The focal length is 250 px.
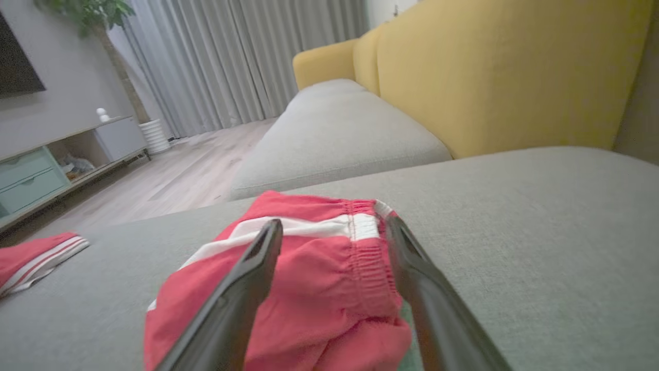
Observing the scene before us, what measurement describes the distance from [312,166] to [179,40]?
372.6 cm

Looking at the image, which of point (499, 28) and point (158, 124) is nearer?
point (499, 28)

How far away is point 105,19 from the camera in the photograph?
247.3 cm

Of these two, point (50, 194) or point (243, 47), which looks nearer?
point (50, 194)

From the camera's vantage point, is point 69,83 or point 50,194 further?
point 69,83

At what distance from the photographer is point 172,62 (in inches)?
127.89

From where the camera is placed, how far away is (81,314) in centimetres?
25.4

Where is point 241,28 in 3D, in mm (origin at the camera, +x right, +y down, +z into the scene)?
(-1104, -2211, 3105)

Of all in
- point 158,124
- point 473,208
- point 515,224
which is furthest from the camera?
point 158,124

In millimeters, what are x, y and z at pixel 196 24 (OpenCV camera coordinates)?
(-1646, -2252, 3064)

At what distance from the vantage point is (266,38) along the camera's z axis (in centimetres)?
316.8

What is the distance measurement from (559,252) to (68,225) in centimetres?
237.8

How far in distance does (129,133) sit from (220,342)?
10.616 feet

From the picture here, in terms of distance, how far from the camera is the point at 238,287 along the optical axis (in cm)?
8.0

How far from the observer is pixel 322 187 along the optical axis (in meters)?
0.423

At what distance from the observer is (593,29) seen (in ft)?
1.307

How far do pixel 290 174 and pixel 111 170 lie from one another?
3238 mm

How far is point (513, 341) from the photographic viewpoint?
15.8 cm

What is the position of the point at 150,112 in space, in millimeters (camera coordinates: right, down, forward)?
(-2335, -1229, 3248)

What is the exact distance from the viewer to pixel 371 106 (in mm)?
968

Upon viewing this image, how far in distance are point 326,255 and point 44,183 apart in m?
2.572

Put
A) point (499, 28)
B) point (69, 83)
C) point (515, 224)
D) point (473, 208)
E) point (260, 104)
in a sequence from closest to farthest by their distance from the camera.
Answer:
point (515, 224) < point (473, 208) < point (499, 28) < point (69, 83) < point (260, 104)

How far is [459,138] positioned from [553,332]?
51.3 cm
